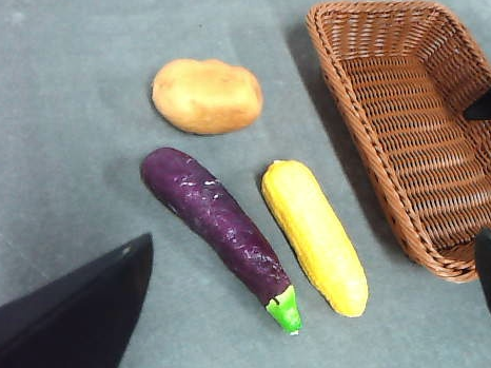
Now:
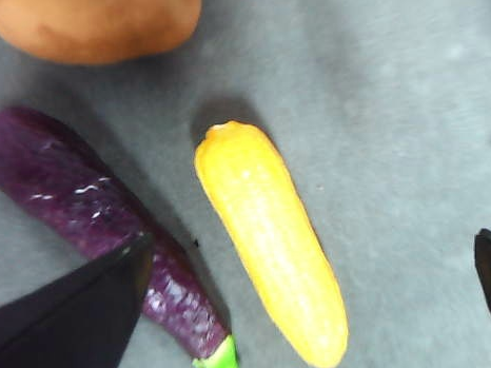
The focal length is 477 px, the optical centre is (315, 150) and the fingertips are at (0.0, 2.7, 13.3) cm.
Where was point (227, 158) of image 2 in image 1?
[284, 174]
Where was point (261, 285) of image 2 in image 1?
[307, 259]
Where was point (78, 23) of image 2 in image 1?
[209, 99]
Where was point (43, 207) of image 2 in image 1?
[187, 190]
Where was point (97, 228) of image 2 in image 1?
[216, 203]
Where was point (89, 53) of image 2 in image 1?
[209, 119]
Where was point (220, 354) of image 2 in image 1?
[287, 295]
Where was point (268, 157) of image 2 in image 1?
[309, 177]
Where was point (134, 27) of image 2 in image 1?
[236, 104]
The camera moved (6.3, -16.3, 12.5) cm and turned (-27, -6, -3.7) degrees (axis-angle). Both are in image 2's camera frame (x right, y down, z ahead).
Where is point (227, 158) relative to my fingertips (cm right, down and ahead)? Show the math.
In image 1: (284, 174)
Lens distortion: small
Corrected for the turn = (284, 174) rotated by (27, 6, 3.7) degrees = (341, -64)
Disparity in y = -64 - 158 = -222 px
Pixels from centre = -64 - 150 = -214 px
Depth = (focal length * move down - pixels from centre * move ahead) / disparity = (477 * (-16.3) - (-214) * 12.5) / (-222) = (-7775.1 - (-2675)) / (-222) = -5100.1 / (-222) = 23.0 cm
Right of the camera = (x - centre x) * depth / focal length = (227 - 315) * 23.0 / 477 = -4.2 cm
Down from the camera = (y - centre y) * depth / focal length = (158 - 150) * 23.0 / 477 = 0.4 cm
Offset = (right, down, depth) - fingertips = (-4.2, 0.4, 23.0) - (0.0, 2.7, 13.3) = (-4.2, -2.3, 9.7) cm
Would the fingertips close on that exact spot? no
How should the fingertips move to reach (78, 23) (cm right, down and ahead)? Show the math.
In image 1: (209, 99)
Lens distortion: small
Corrected for the turn = (209, 99) rotated by (27, 6, 3.7) degrees = (259, -164)
Disparity in y = -164 - 23 = -187 px
Pixels from centre = -164 - 150 = -314 px
Depth = (focal length * move down - pixels from centre * move ahead) / disparity = (477 * (-16.3) - (-314) * 12.5) / (-187) = (-7775.1 - (-3925)) / (-187) = -3850.1 / (-187) = 20.6 cm
Right of the camera = (x - centre x) * depth / focal length = (78 - 315) * 20.6 / 477 = -10.2 cm
Down from the camera = (y - centre y) * depth / focal length = (23 - 150) * 20.6 / 477 = -5.5 cm
Offset = (right, down, depth) - fingertips = (-10.2, -5.5, 20.6) - (0.0, 2.7, 13.3) = (-10.2, -8.2, 7.3) cm
Would the fingertips close on that exact spot? no
